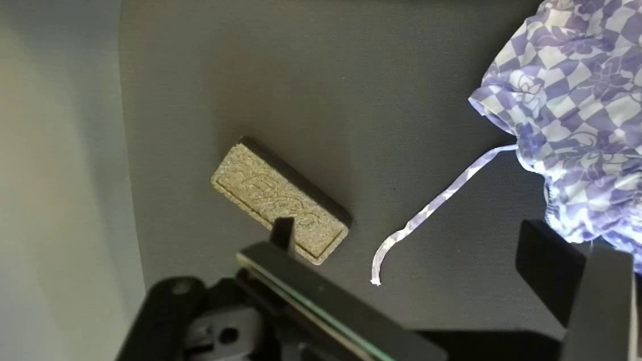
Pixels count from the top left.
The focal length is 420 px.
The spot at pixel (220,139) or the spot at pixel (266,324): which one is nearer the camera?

The spot at pixel (266,324).

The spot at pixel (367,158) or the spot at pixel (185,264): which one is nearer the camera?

The spot at pixel (367,158).

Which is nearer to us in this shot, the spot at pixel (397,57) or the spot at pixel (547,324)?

The spot at pixel (397,57).

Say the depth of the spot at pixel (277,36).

Approximately 34.3 cm.

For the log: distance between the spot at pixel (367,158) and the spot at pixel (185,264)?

Approximately 21.8 cm.

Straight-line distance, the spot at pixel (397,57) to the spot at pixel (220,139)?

Approximately 17.2 cm.

